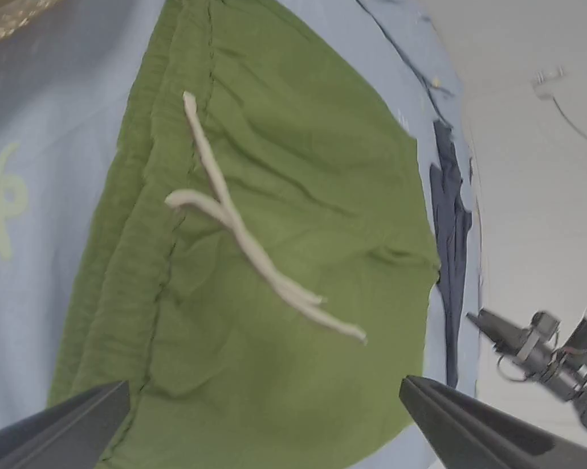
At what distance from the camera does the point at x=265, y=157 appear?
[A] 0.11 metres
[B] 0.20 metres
B
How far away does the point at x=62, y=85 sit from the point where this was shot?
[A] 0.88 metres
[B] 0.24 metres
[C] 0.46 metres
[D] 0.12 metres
D
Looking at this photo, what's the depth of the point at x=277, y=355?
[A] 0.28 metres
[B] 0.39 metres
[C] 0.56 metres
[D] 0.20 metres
D
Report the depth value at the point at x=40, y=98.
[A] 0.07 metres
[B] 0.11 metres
B
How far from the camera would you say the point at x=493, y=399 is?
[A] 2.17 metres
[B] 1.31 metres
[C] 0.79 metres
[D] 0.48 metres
C
